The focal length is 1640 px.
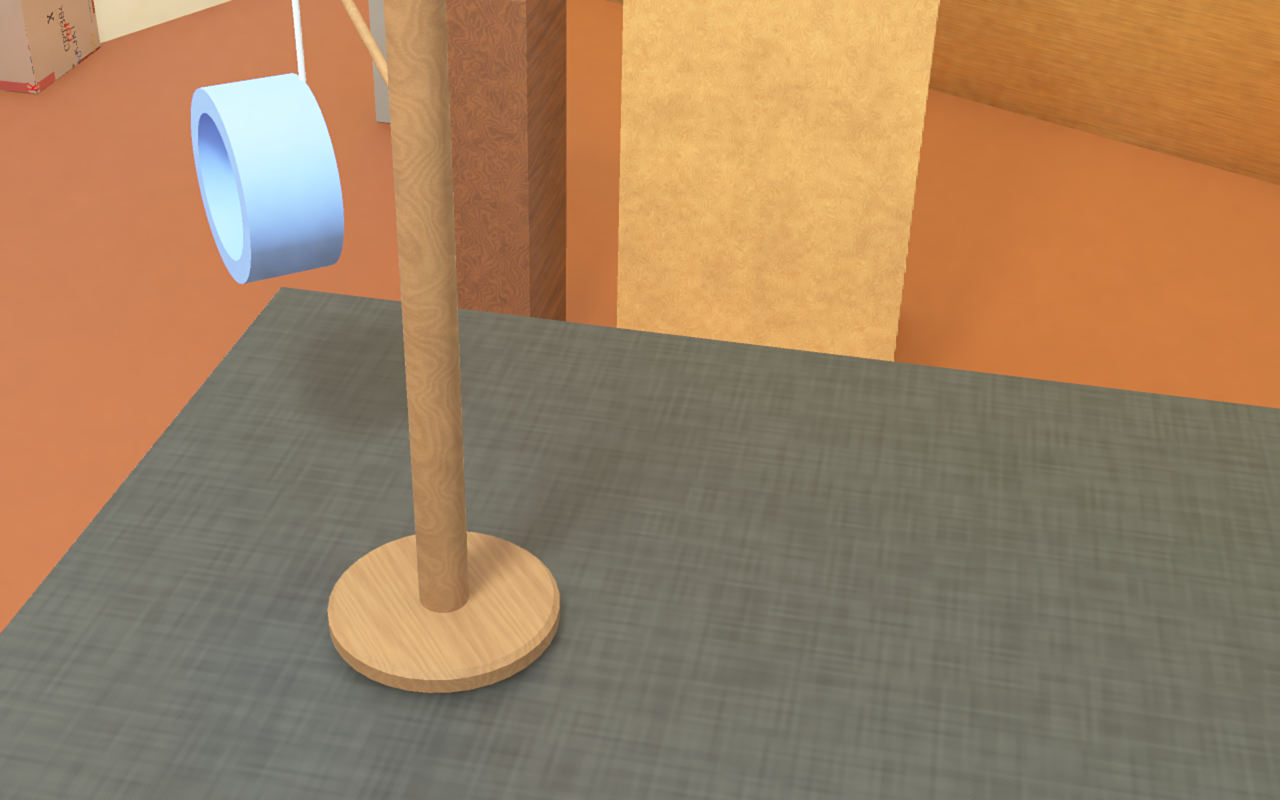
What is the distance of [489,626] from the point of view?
80.0 centimetres

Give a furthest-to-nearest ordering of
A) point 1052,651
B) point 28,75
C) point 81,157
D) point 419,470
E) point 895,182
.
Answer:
point 28,75 > point 81,157 > point 895,182 > point 1052,651 > point 419,470

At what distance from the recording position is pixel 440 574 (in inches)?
31.30

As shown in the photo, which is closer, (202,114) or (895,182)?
(202,114)

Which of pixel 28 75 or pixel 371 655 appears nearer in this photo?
pixel 371 655

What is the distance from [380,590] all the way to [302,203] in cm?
19.6

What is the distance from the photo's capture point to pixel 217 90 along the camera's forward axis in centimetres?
81.2

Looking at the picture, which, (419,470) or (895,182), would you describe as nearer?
(419,470)

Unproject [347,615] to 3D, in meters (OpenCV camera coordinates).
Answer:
(-0.144, 0.106, 0.805)

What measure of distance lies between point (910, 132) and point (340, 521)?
3.660ft

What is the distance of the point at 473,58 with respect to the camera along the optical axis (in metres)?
1.86

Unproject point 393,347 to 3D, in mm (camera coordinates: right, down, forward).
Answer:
(-158, -34, 1049)

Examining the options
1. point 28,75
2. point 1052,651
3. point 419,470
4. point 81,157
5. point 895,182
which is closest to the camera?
point 419,470

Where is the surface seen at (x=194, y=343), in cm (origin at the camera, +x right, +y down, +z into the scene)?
(-64.1, -8.1, 235.2)

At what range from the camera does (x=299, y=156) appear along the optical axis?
801mm

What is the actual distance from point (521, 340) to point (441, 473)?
0.31 meters

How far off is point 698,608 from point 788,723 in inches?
3.61

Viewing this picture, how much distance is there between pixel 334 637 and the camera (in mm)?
797

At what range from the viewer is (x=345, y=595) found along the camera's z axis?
2.682 ft

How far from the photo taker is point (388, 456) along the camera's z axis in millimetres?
946

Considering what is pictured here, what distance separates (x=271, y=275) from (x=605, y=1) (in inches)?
115.36

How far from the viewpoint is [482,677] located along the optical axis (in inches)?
30.60

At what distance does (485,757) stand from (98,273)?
6.454ft
